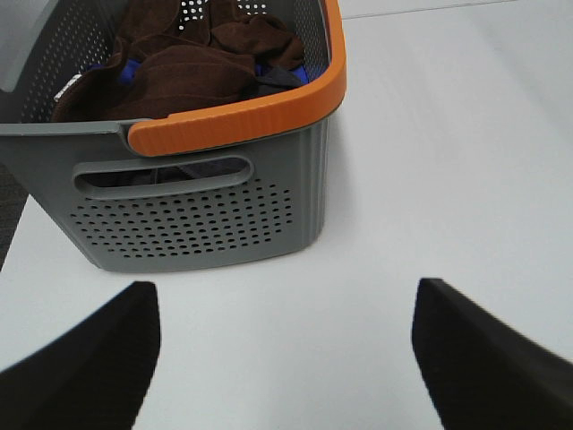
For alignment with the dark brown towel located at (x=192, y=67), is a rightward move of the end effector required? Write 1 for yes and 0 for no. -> 0
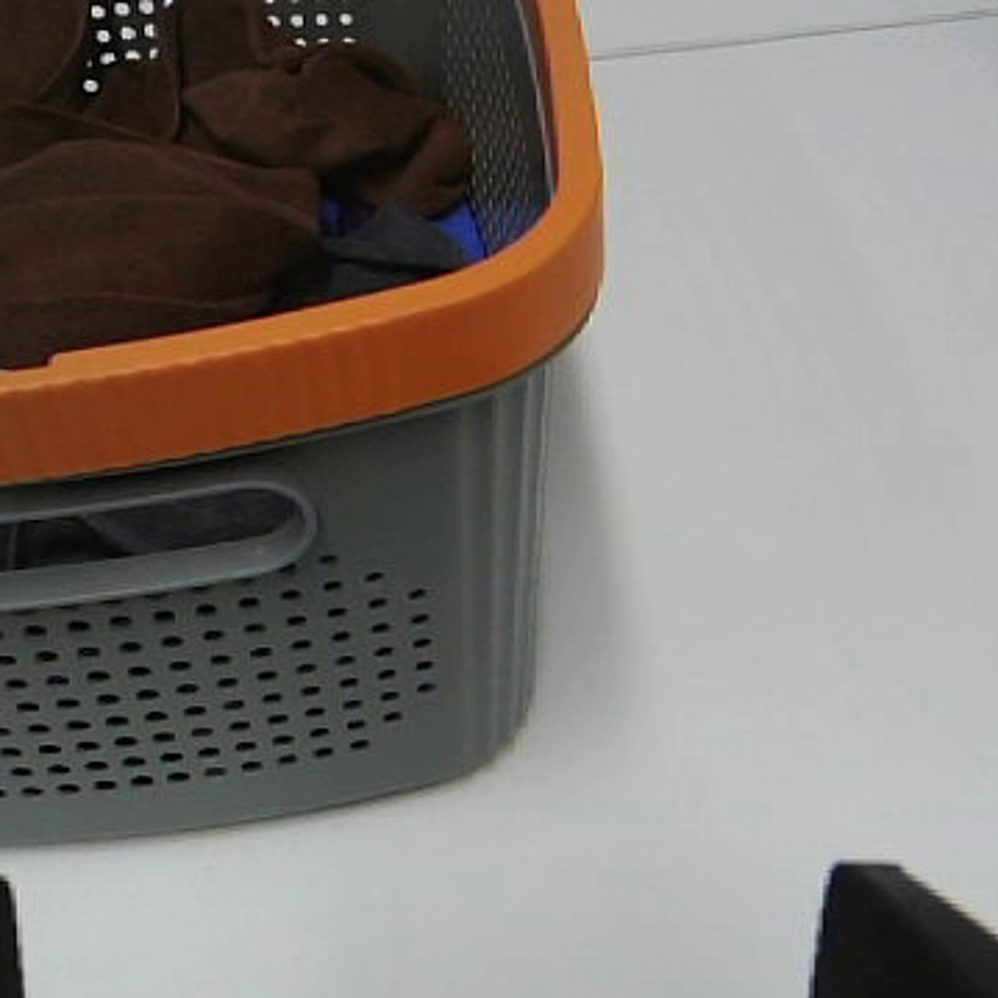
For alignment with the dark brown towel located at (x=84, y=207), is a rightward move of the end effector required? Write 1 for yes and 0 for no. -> 0
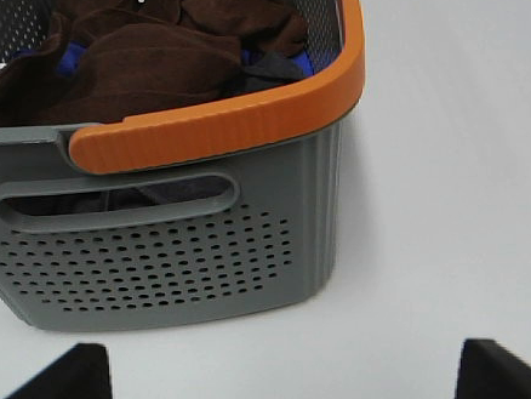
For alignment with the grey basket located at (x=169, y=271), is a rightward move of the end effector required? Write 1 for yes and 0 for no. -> 0
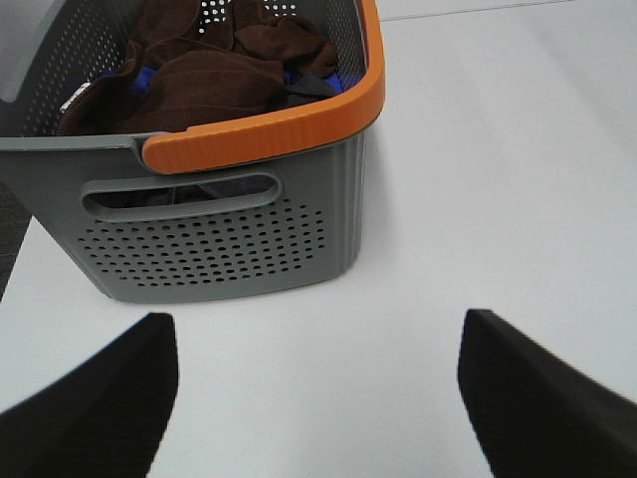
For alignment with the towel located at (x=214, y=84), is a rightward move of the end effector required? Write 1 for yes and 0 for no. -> 0
